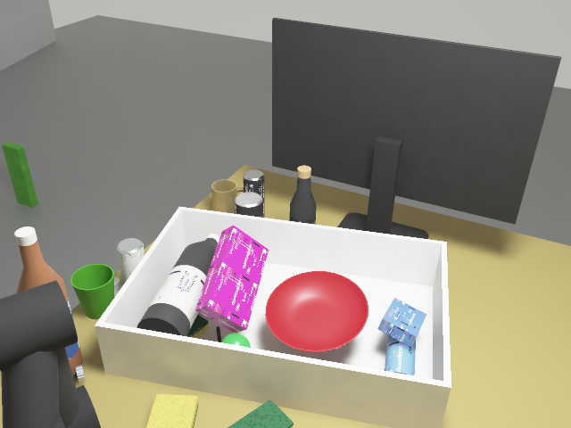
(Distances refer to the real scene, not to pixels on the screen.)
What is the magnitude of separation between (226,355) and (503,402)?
0.497 meters

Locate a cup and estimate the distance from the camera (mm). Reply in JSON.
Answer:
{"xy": [95, 296], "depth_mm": 1131}

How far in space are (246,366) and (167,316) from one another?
174 millimetres

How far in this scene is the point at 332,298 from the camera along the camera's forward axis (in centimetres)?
112.6

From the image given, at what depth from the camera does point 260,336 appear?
44.71 inches

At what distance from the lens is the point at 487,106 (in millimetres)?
1144

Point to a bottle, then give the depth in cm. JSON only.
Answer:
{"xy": [181, 291], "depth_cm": 108.0}

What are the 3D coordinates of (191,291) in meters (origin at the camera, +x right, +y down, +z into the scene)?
(-0.179, 0.147, 1.093)

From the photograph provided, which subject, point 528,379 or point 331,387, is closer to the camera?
point 331,387

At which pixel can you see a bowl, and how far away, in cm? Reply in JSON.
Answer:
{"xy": [317, 311], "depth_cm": 110.9}

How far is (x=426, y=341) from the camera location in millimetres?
1130

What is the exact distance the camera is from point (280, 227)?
1276 millimetres

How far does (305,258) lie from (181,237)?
0.291 m

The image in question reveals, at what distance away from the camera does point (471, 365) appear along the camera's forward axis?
1085 millimetres

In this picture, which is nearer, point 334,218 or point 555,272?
point 555,272

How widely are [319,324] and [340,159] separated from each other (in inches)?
17.18

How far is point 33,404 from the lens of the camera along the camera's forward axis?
64.8 cm

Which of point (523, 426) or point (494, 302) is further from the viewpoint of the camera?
point (494, 302)

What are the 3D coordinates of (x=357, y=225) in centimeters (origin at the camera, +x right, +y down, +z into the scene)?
(18.3, 2.8, 146.4)

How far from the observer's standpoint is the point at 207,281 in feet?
3.494

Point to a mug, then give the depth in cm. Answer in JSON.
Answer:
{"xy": [224, 195], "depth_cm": 145.2}
